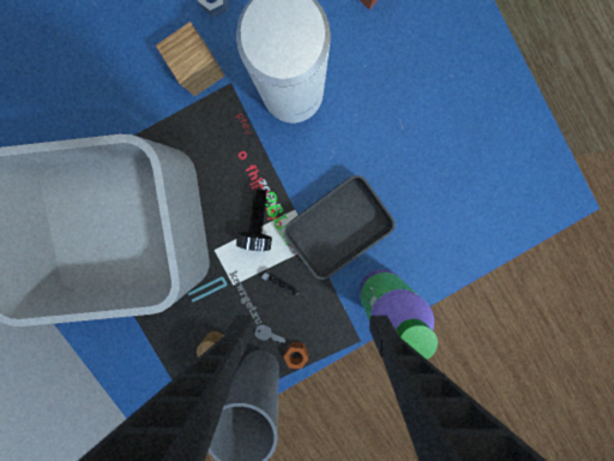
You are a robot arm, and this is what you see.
Between the cup at pixel 247,424 and the key at pixel 268,333, how much farther out is the latter in mm?
Answer:
47 millimetres
What's the camera's distance to the bolt at pixel 256,227 in mm?
Answer:
318 millimetres
What is the distance between the camera and the spot at 413,9 in mm?
Answer:
313 millimetres
is the nut at pixel 295,361 nearer to camera compared to the bottle at pixel 399,309
Yes or no?
Answer:
no
Depth estimate for the can at pixel 286,54, please. I need it in mm.
Answer:
206 millimetres
